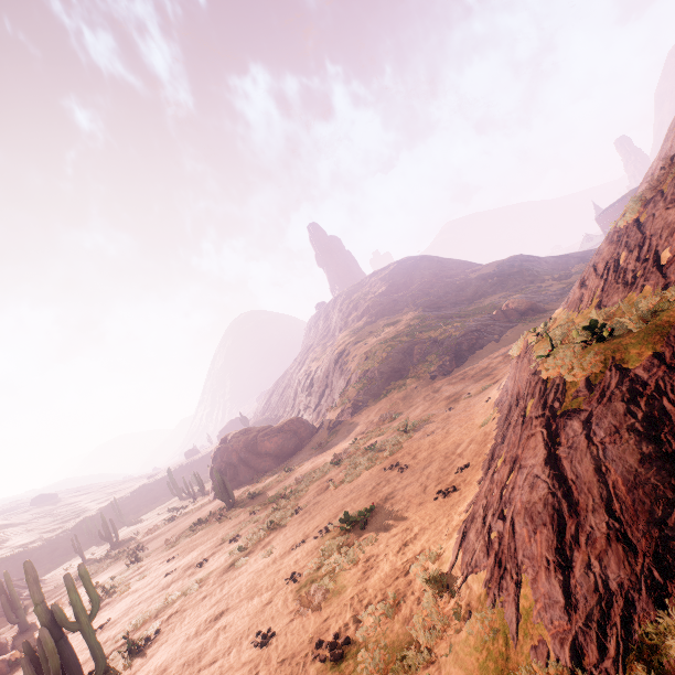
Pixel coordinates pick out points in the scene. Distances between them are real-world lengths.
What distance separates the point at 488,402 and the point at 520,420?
9606mm

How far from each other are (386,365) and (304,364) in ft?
126

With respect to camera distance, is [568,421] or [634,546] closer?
[634,546]

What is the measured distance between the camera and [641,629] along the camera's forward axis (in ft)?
12.4

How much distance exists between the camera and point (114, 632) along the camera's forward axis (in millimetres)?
12952

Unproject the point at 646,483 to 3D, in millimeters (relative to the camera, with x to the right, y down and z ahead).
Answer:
(3867, 1832, 4413)

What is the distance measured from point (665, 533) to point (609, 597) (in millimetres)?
994

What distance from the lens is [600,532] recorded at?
14.7 feet

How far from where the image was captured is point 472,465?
421 inches

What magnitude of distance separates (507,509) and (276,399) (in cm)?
7349

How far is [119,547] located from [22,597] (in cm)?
723

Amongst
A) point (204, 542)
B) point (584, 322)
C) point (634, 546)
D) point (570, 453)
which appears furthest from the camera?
point (204, 542)

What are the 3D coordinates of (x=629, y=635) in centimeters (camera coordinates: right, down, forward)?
(321, 329, 389)

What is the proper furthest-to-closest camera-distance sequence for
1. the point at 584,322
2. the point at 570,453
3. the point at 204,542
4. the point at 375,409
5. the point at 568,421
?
the point at 375,409 → the point at 204,542 → the point at 584,322 → the point at 568,421 → the point at 570,453

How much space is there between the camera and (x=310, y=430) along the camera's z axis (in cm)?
3602

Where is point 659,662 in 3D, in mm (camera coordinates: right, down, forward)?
(3310, 3348, 3638)

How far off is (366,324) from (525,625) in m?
59.4

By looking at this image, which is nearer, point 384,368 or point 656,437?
point 656,437

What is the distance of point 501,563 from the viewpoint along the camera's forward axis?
5.52 metres

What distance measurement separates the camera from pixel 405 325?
50495 mm

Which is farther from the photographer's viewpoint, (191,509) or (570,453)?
(191,509)

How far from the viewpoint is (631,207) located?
10.5 meters

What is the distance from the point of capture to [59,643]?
9752mm
